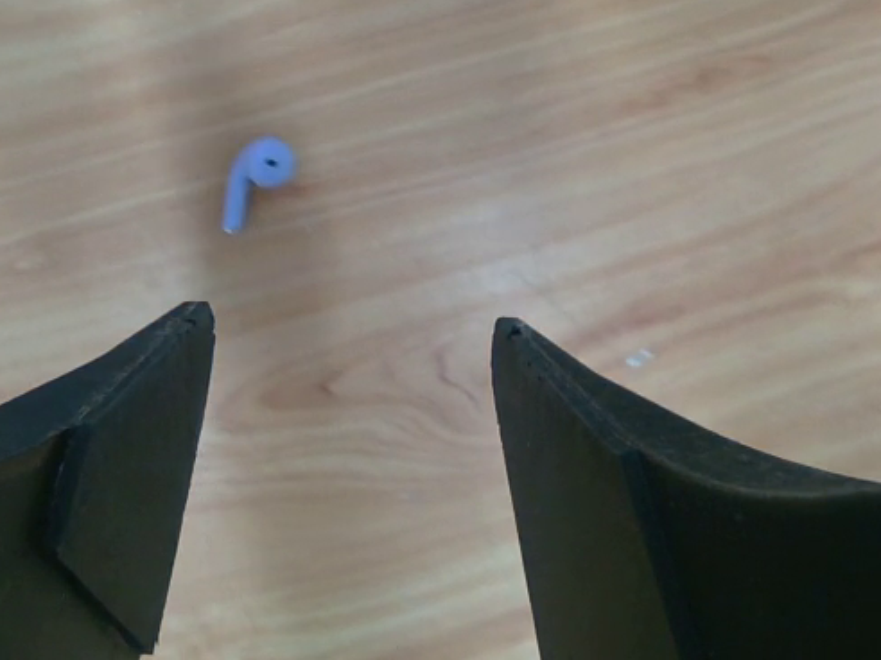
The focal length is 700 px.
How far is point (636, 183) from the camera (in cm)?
24.0
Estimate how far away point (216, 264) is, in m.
0.229
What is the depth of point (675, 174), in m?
0.241
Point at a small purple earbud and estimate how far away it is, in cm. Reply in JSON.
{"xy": [264, 165], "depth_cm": 21.8}
